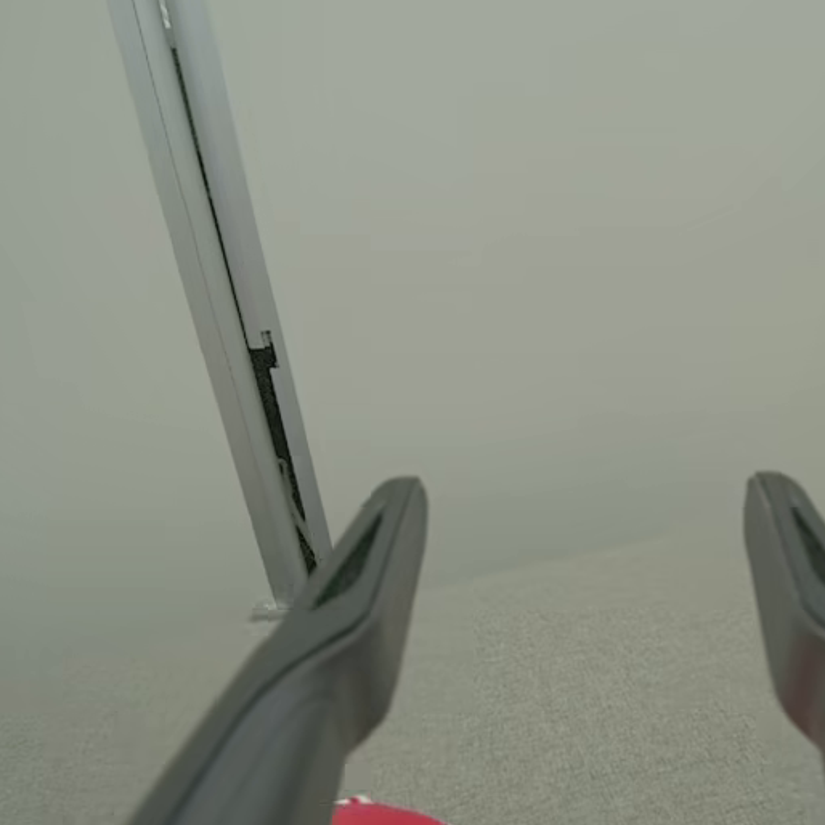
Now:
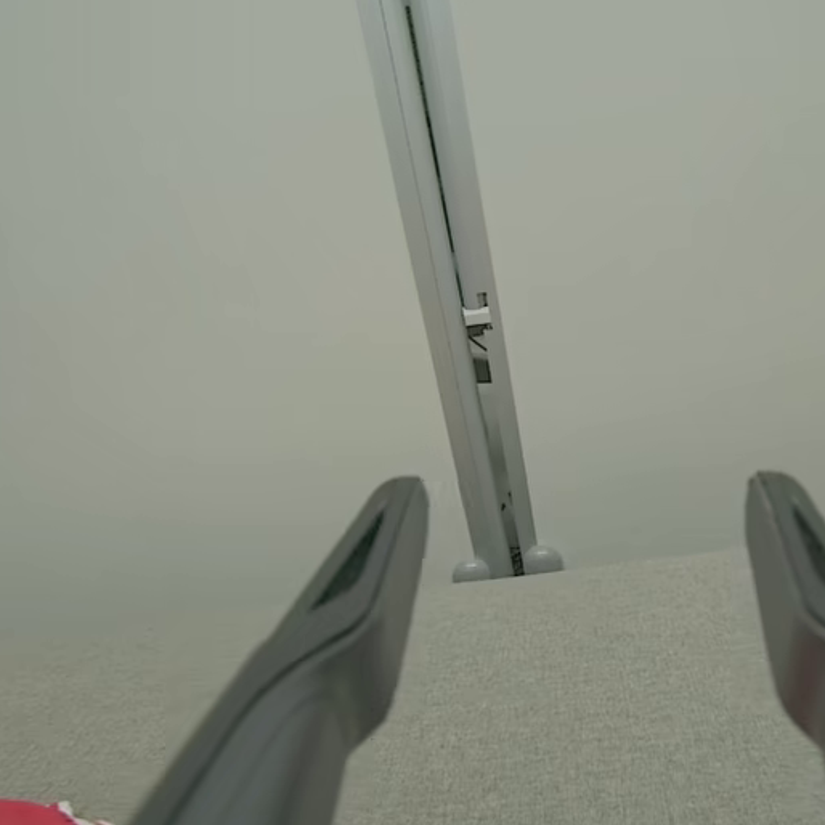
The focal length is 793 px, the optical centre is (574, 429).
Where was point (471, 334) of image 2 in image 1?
[255, 362]
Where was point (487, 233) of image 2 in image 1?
[266, 263]
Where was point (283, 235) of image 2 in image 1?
[41, 266]
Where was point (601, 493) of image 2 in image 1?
hidden
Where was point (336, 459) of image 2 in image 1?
[112, 500]
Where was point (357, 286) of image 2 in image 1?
[127, 318]
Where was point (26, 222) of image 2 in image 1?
out of view
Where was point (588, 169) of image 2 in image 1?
[368, 201]
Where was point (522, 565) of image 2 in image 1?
hidden
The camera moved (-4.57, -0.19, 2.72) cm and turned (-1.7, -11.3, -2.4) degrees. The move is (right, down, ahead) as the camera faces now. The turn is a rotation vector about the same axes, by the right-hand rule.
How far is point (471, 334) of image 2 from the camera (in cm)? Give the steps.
In image 1: (255, 362)
Lens distortion: small
Without the rotation = (255, 362) rotated by (1.7, 11.3, 2.4) degrees = (428, 333)
Parallax in x = 428 − 471 = -43 px
Pixels from centre = 428 − 574 = -146 px
Depth = (focal length × move right − pixels from centre × move ahead) / parallax = (793 × (-4.57) − (-146) × 2.72) / (-43) = (-3624.01 − (-397.12)) / (-43) = -3226.89 / (-43) = 75.0 cm
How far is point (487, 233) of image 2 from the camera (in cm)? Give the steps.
In image 1: (266, 263)
Lens distortion: small
Without the rotation = (266, 263) rotated by (1.7, 11.3, 2.4) degrees = (441, 239)
Parallax in x = 441 − 487 = -46 px
Pixels from centre = 441 − 574 = -133 px
Depth = (focal length × move right − pixels from centre × move ahead) / parallax = (793 × (-4.57) − (-133) × 2.72) / (-46) = (-3624.01 − (-361.76)) / (-46) = -3262.25 / (-46) = 70.9 cm
